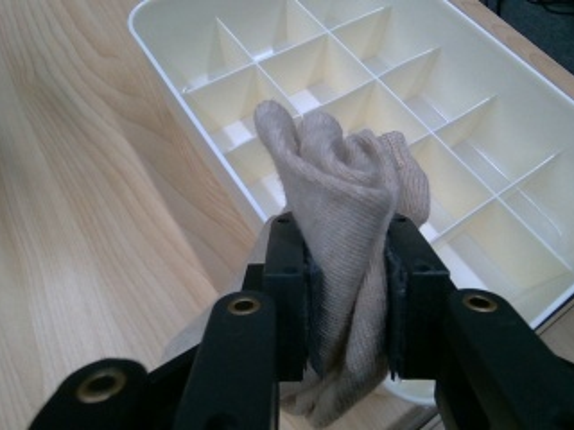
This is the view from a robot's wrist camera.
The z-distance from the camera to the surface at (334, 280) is 3.2 in.
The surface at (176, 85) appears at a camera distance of 12.1 in.
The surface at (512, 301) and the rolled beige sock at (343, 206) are 8.4 in apart.
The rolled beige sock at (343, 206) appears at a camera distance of 3.2 in.
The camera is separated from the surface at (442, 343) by 2.9 in.
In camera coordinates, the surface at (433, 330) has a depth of 2.9 in.
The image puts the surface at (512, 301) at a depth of 9.4 in.
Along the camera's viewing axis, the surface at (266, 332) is 2.4 in out.
